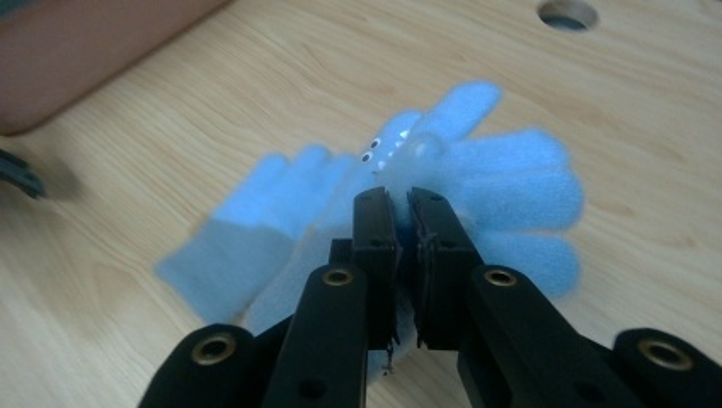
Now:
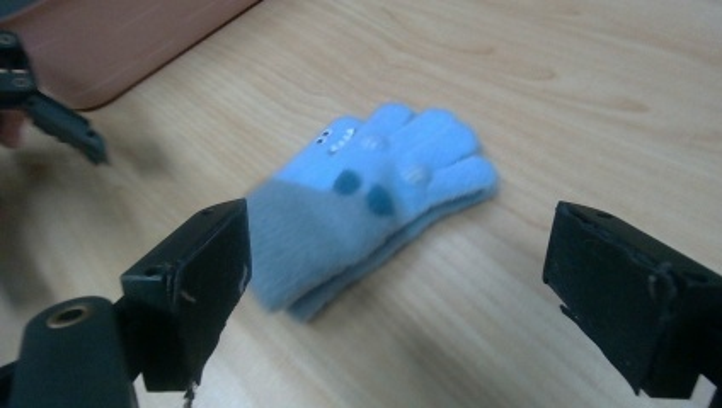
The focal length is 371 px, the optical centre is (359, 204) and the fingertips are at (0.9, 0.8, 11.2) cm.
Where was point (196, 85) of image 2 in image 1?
[126, 113]
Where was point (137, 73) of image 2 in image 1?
[65, 98]
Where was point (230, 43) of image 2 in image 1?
[160, 70]
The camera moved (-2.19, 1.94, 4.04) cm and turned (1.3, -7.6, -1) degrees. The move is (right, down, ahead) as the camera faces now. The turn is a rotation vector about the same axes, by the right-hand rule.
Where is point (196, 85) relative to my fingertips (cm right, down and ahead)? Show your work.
Same point in image 1: (126, 113)
Lens distortion: small
Corrected for the turn = (126, 113) rotated by (-1.3, 7.6, 1) degrees = (192, 124)
Shift in y = 124 − 85 = 39 px
Pixels from centre = 124 − 204 = -80 px
Depth = (focal length × move down − pixels from centre × move ahead) ÷ shift = (371 × 1.94 − (-80) × 4.04) ÷ 39 = (719.74 − (-323.2)) ÷ 39 = 1042.94 ÷ 39 = 26.7 cm
Right of the camera ≈ -11.8 cm
Down from the camera ≈ -8.7 cm
Offset = (right, down, depth) − fingertips = (-11.8, -8.7, 26.7) − (0.9, 0.8, 11.2) = (-12.7, -9.5, 15.5) cm
Between the fingers? no
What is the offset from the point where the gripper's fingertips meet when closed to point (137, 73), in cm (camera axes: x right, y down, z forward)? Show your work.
Same point in image 1: (65, 98)
Lens distortion: small
Corrected for the turn = (65, 98) rotated by (-1.3, 7.6, 1) degrees = (141, 112)
Shift in y = 112 − 73 = 39 px
Pixels from centre = 112 − 204 = -92 px
Depth = (focal length × move down − pixels from centre × move ahead) ÷ shift = (371 × 1.94 − (-92) × 4.04) ÷ 39 = (719.74 − (-371.68)) ÷ 39 = 1091.42 ÷ 39 = 28.0 cm
Right of the camera ≈ -17.0 cm
Down from the camera ≈ -10.0 cm
Offset = (right, down, depth) − fingertips = (-17.0, -10.0, 28.0) − (0.9, 0.8, 11.2) = (-17.9, -10.8, 16.8) cm
Between the fingers? no
